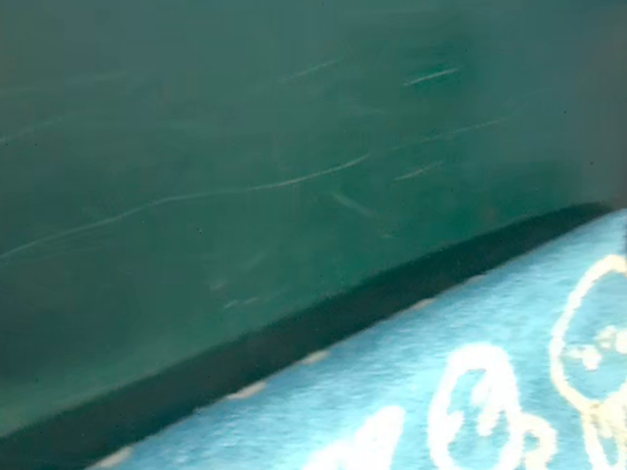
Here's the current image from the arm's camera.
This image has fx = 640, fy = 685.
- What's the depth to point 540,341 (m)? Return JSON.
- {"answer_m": 0.217}
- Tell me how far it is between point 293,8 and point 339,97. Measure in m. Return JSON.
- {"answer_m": 0.024}
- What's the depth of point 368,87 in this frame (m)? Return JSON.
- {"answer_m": 0.187}
